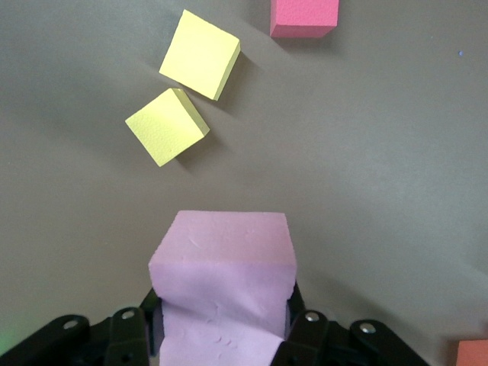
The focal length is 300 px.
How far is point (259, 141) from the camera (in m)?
0.373
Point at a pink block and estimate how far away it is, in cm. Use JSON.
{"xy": [223, 267], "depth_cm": 12.1}
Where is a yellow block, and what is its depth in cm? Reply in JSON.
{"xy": [202, 53], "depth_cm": 29.0}
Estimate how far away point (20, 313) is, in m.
0.442
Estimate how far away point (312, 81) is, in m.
0.354
